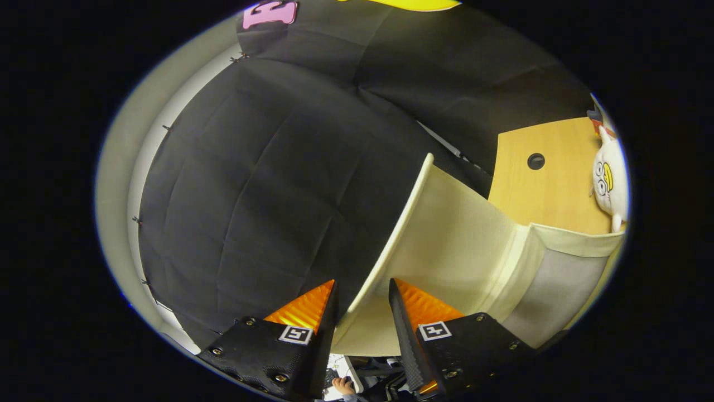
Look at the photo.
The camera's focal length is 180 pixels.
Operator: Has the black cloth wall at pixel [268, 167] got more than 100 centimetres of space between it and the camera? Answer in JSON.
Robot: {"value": false}
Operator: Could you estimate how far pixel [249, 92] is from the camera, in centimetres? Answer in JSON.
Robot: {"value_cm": 56.7}
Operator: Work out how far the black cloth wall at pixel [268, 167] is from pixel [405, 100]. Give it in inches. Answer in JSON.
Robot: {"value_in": 25.4}
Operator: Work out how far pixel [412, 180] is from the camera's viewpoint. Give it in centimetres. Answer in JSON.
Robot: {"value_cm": 74.1}
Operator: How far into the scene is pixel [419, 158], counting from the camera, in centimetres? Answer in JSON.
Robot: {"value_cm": 75.0}
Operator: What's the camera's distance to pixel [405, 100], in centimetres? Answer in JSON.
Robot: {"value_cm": 63.8}
